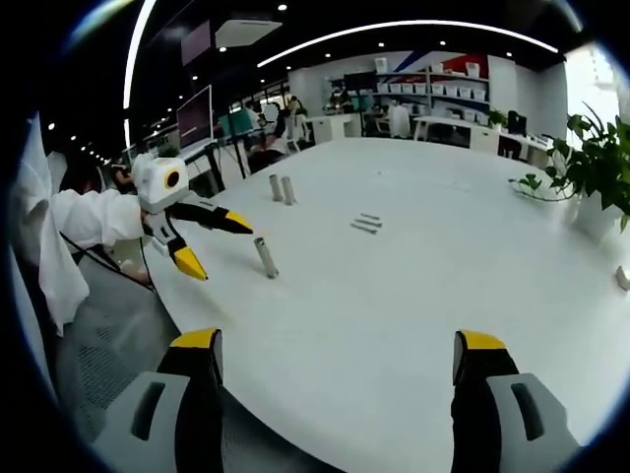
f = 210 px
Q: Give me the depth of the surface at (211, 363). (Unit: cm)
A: 6.2
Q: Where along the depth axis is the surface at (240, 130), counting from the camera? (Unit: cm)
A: 166.6
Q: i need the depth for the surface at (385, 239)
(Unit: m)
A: 0.323
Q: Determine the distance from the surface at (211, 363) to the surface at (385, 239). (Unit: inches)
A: 11.8
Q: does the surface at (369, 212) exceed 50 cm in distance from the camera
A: no
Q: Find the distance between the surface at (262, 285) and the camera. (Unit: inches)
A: 11.0
